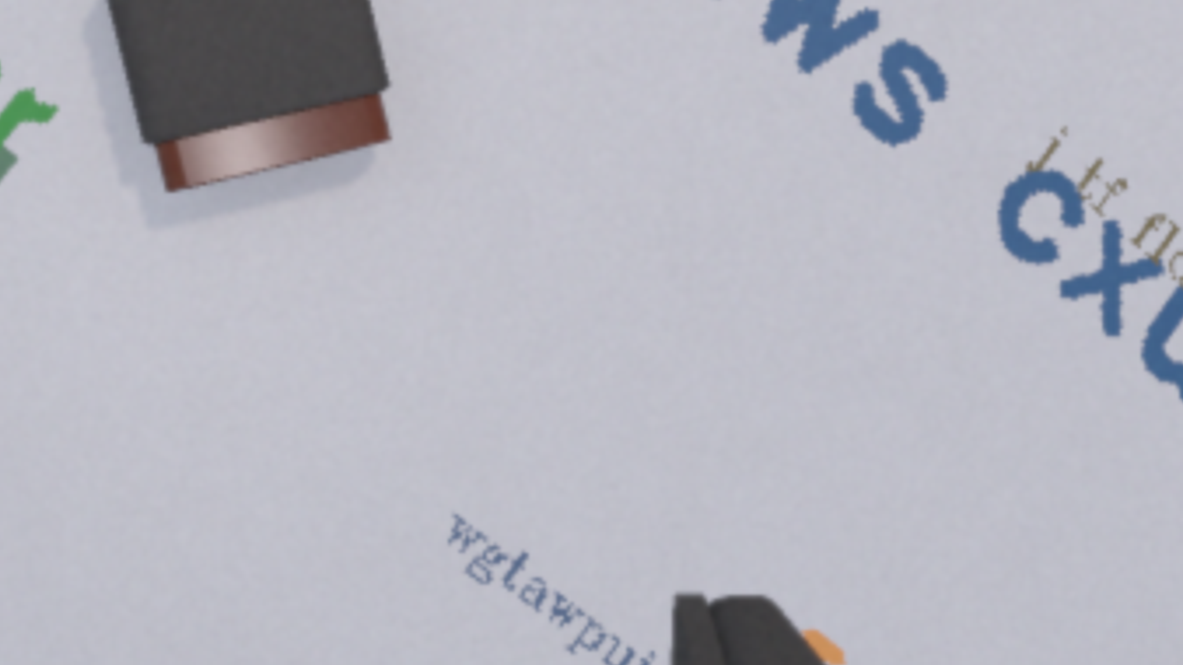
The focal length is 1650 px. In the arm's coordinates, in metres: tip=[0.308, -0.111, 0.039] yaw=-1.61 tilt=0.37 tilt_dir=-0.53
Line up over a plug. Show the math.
Plug: at (250, 43)
Spot straight below the gripper: (162, 427)
Gap right in the image ≈ 0.012 m
Gap up in the image ≈ 0.053 m
Image right, in the arm's axes = (cos(yaw), sin(yaw)) = (cos(-1.61), sin(-1.61)) = (-0.039, -0.999)
Image up, in the arm's axes = (-sin(yaw), cos(yaw)) = (0.999, -0.039)
Move = gap right · image right + gap up · image up = 0.012 · (-0.039, -0.999) + 0.053 · (0.999, -0.039) = (0.052, -0.014) m
New position = tip + move = (0.308, -0.111) + (0.052, -0.014) = (0.360, -0.125) m
Length of the move = √(0.052² + (-0.014)²) = 0.054 m
Lined up before moving (within 0.02 m)? 0.054 ≥ 0.02, so no
